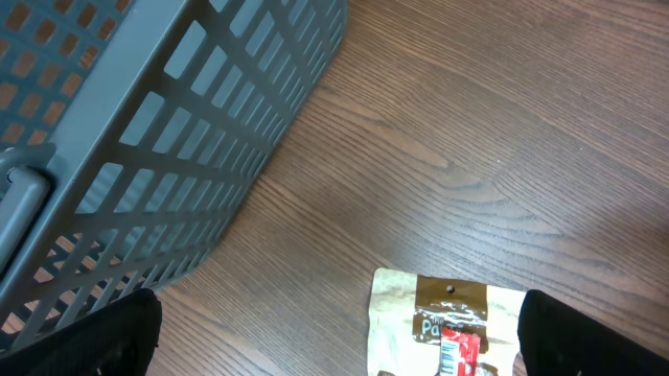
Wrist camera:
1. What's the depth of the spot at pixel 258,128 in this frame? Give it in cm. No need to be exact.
about 28 centimetres
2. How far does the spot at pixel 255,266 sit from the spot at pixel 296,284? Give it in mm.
about 50 millimetres
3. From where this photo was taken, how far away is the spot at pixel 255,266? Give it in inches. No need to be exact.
about 15 inches
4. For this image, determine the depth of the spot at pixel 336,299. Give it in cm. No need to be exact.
about 37 centimetres
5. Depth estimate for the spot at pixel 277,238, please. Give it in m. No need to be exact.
about 0.38 metres
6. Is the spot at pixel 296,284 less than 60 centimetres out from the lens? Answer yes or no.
yes
